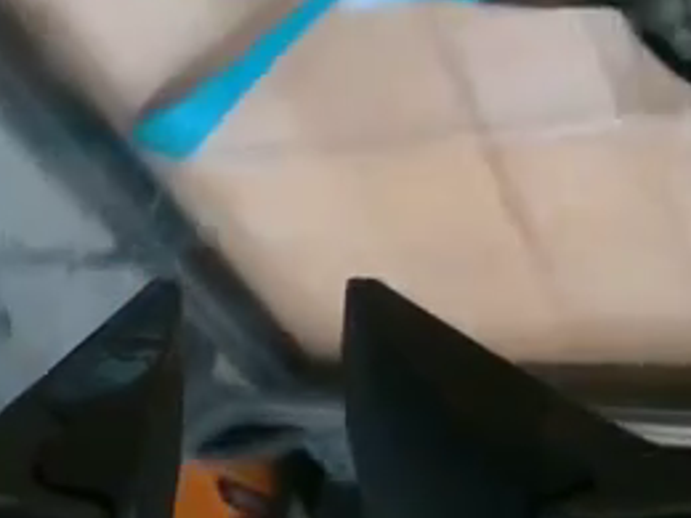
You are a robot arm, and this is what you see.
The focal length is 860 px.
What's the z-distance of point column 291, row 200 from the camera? 273 mm
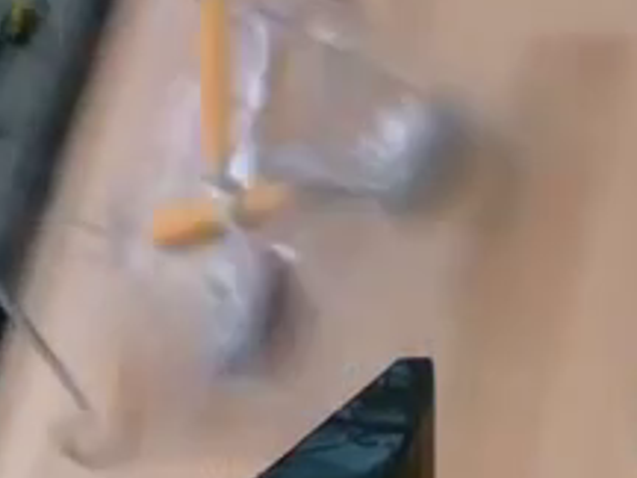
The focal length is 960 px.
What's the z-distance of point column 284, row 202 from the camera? 431 mm
